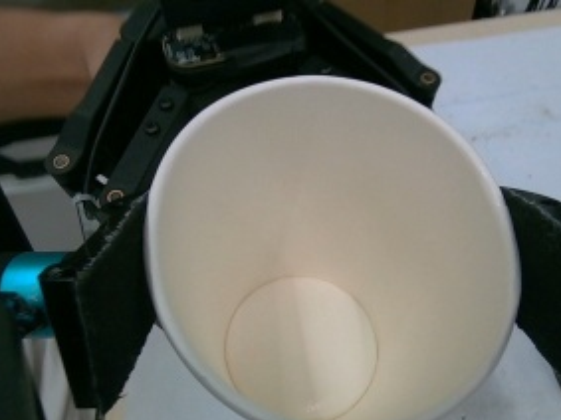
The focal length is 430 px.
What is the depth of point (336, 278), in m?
0.13
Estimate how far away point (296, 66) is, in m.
0.16
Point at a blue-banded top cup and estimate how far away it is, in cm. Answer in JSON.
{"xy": [332, 254], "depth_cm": 12.4}
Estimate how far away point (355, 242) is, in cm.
11.8
